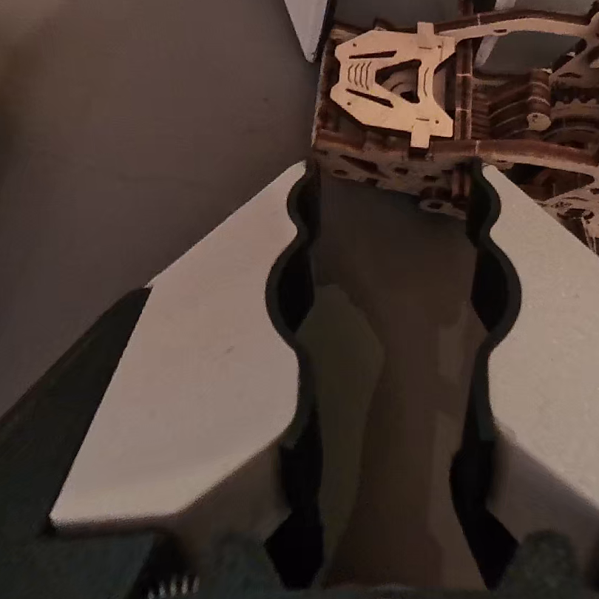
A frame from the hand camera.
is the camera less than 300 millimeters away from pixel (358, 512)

yes

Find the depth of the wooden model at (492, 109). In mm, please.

144 millimeters

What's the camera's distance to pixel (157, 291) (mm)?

98 millimeters

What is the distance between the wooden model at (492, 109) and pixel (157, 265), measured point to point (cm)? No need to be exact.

9 centimeters

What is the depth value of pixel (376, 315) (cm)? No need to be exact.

15 centimeters

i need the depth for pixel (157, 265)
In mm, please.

141 millimeters

